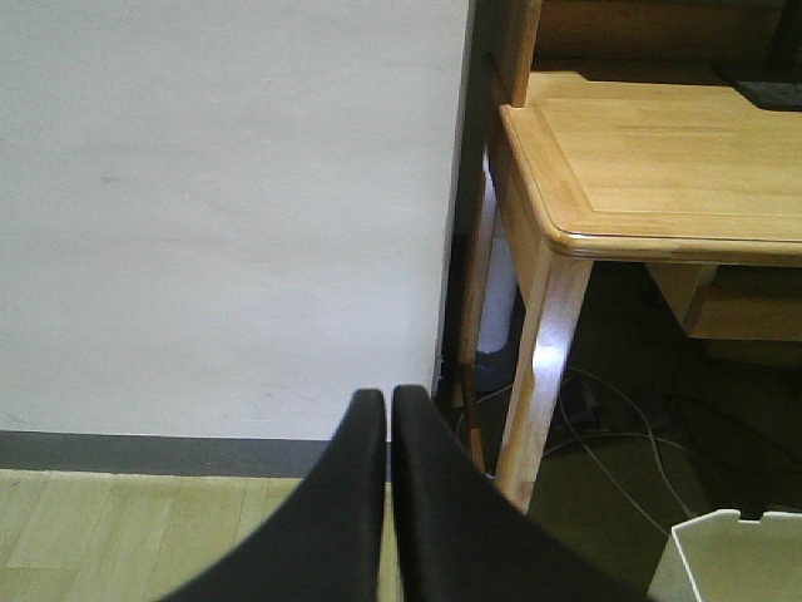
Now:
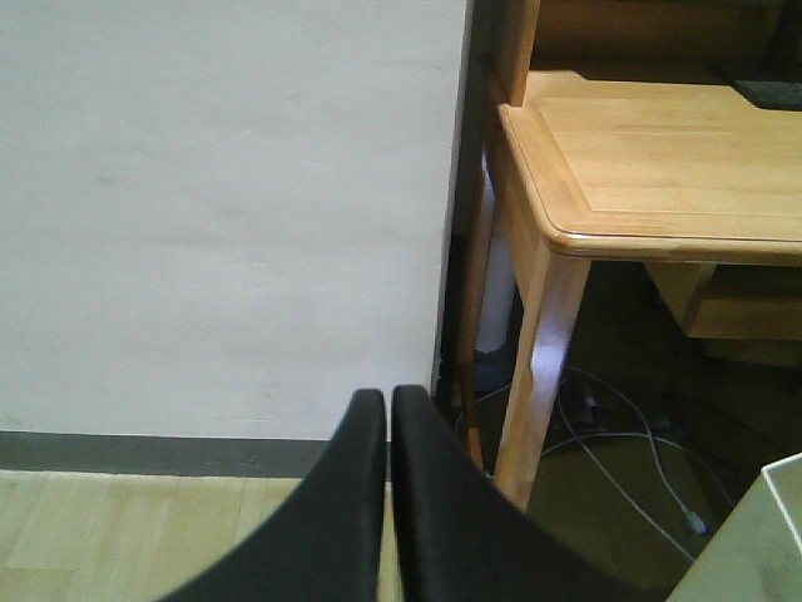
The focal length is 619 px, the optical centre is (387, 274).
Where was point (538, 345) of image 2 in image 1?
[539, 345]
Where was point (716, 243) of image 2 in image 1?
[717, 244]
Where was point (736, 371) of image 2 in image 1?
[737, 372]
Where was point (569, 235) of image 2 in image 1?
[571, 235]
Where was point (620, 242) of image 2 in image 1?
[622, 243]
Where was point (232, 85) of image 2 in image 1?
[234, 86]
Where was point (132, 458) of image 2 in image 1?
[133, 458]
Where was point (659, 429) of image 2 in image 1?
[660, 429]
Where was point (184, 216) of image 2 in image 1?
[186, 216]
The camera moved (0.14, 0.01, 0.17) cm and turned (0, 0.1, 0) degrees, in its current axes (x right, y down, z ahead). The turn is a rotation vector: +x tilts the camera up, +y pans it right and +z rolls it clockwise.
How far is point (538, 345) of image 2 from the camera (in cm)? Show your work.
Match in image 1: (539, 345)
Lens distortion: small
With the camera's turn undone = (539, 345) rotated by (0, -0.1, 0) degrees = (538, 345)
Parallax in x = 538 - 538 = 0 px, too small to triangulate
Depth by eye ≈ 62.5 cm
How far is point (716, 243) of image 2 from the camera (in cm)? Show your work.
Match in image 1: (717, 244)
Lens distortion: small
With the camera's turn undone = (717, 244) rotated by (0, -0.1, 0) degrees = (716, 244)
Parallax in y = 244 - 243 = 1 px, too small to triangulate
Depth by eye ≈ 52.2 cm
